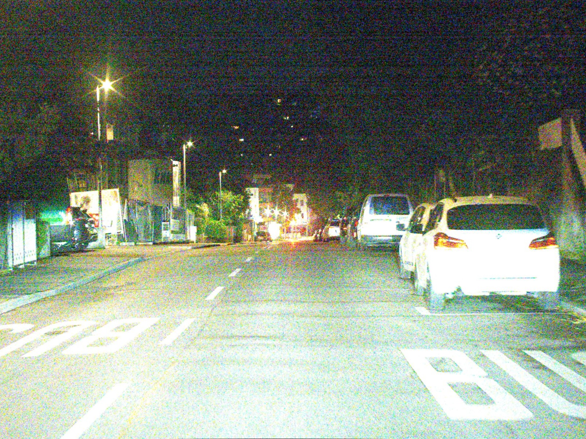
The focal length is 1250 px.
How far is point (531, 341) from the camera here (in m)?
13.3

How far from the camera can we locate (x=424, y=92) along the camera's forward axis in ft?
166

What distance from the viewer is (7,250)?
26.2 metres

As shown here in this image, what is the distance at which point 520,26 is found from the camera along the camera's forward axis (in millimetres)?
34176

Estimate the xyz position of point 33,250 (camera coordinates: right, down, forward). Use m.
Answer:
(-6.03, 0.72, 29.08)

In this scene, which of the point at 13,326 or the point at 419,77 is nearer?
the point at 13,326

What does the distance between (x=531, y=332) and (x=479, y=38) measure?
93.3 feet

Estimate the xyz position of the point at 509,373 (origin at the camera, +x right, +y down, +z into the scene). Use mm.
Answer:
(1857, 1312, 10790)

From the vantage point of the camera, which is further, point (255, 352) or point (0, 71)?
point (0, 71)

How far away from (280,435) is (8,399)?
2833mm

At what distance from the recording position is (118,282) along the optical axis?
24623mm

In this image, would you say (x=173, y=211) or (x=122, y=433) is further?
(x=173, y=211)

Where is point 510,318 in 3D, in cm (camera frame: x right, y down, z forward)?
(270, 123, 1566)

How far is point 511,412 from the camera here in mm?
8823

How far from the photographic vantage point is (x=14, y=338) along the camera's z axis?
14661 millimetres

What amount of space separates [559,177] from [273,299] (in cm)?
1303

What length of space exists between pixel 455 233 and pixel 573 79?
1757cm

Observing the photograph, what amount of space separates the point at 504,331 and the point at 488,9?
29276 millimetres

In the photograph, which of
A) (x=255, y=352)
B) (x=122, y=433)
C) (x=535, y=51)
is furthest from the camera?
(x=535, y=51)

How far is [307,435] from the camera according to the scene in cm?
792

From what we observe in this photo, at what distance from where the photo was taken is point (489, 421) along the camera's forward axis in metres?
8.41

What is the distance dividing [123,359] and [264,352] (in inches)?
53.3

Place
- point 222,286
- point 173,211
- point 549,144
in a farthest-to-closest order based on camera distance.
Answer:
point 173,211
point 549,144
point 222,286
